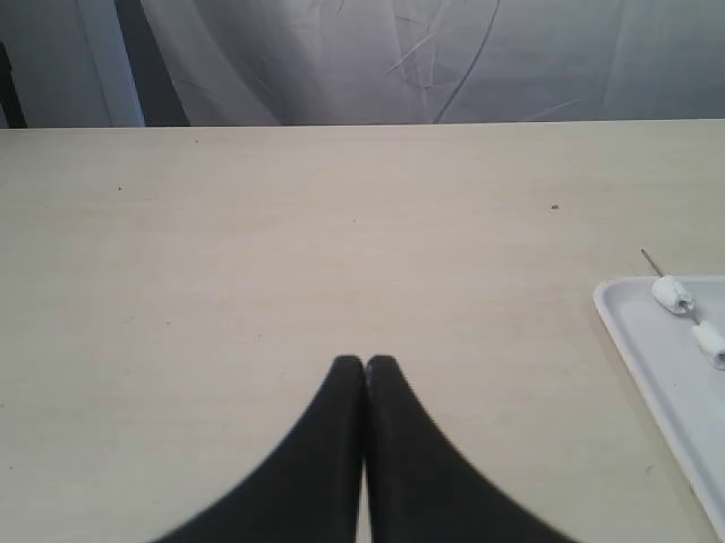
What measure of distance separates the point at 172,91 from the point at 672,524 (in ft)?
2.538

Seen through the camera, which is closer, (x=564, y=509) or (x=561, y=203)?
(x=564, y=509)

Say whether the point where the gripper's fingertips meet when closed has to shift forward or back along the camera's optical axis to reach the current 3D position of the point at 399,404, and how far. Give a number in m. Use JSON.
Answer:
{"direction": "back", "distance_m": 0.026}

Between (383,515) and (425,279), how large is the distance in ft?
1.163

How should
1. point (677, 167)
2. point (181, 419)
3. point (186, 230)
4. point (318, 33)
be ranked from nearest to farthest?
point (181, 419) < point (186, 230) < point (677, 167) < point (318, 33)

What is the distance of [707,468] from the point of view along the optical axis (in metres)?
0.284

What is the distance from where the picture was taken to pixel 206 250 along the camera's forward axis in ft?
1.487

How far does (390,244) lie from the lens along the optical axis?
1.502 feet

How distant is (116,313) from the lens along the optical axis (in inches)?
15.34

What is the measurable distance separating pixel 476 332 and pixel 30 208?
0.412 m

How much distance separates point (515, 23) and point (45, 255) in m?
0.593

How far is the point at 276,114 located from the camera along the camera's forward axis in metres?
0.806

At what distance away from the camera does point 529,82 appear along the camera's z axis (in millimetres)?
756

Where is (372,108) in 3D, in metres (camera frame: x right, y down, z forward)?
(0.016, -0.193, 0.781)

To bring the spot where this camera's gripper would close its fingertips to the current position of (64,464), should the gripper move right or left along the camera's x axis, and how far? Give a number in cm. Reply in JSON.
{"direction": "left", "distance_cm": 15.5}

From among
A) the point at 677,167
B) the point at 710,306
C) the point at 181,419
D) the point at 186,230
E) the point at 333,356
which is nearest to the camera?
the point at 181,419

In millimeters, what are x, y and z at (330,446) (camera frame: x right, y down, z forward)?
(-4, 29, 81)

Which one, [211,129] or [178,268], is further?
[211,129]

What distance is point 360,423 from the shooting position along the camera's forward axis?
0.308 ft

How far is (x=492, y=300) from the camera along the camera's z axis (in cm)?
39.8

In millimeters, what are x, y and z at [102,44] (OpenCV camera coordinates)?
(-365, -284, 796)

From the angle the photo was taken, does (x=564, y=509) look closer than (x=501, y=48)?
Yes

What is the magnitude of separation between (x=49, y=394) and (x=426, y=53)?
1.936 ft

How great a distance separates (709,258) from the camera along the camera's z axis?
436 mm

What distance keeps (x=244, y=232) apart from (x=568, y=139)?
1.245 ft

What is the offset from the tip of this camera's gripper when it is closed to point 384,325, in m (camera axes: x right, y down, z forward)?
(0.014, 0.022, 0.257)

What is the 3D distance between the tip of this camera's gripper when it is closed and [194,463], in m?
0.209
